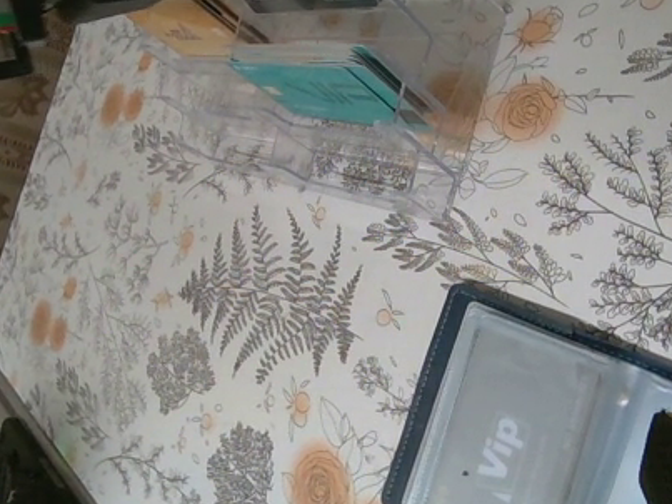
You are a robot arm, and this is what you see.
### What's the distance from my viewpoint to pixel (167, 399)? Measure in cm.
42.4

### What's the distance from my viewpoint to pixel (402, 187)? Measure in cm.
32.2

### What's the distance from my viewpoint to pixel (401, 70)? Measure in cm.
26.1

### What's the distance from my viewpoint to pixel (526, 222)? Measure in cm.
27.5

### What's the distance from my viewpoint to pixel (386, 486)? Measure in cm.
29.7

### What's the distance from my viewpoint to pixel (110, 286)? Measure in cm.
50.1

